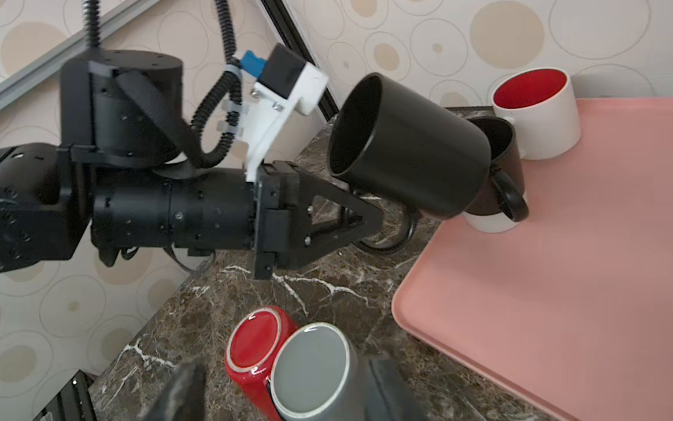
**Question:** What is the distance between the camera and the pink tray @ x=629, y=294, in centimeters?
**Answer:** About 38.4 centimeters.

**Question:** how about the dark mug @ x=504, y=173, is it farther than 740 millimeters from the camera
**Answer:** No

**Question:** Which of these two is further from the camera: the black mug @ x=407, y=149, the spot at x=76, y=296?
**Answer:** That's the spot at x=76, y=296.

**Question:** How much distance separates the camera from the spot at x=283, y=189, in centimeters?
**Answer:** The camera is 24.6 centimeters from the spot at x=283, y=189.

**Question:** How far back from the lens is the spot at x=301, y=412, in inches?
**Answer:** Depth: 12.4 inches.

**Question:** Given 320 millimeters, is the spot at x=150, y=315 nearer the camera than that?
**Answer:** No

